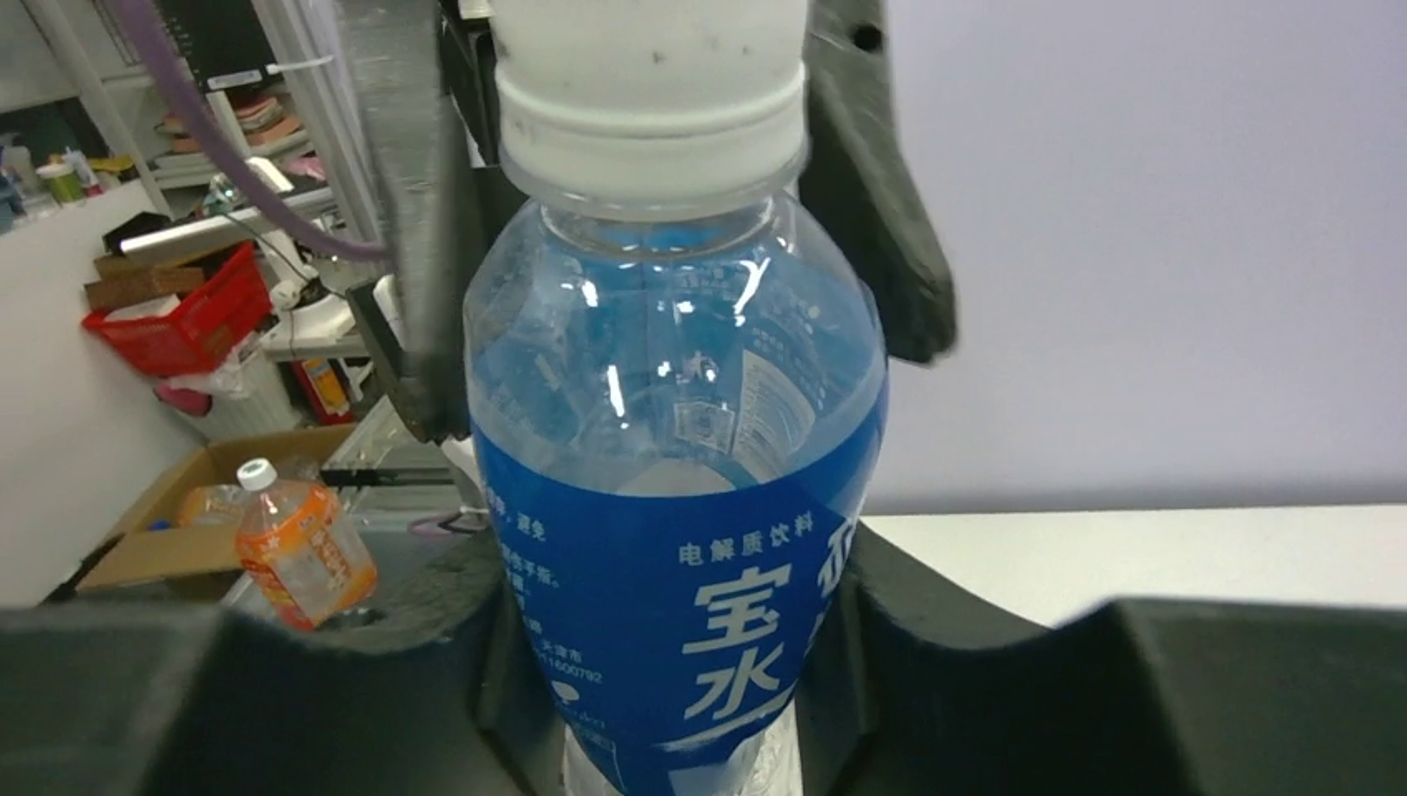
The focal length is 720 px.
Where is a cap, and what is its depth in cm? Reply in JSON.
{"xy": [652, 90], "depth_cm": 5.8}
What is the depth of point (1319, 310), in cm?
63.5
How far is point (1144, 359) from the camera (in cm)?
68.3
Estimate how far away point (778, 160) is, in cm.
6.6
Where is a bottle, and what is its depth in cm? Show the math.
Position in the image: (306, 556)
Edges: (249, 463), (336, 610)
Apparent size = sqrt((336 - 249)**2 + (610 - 463)**2) = 171 px
Real size ~ 18.3 cm
Distance from the camera = focal length * real size / apparent size = 720 * 18.3 / 171 = 77.1 cm
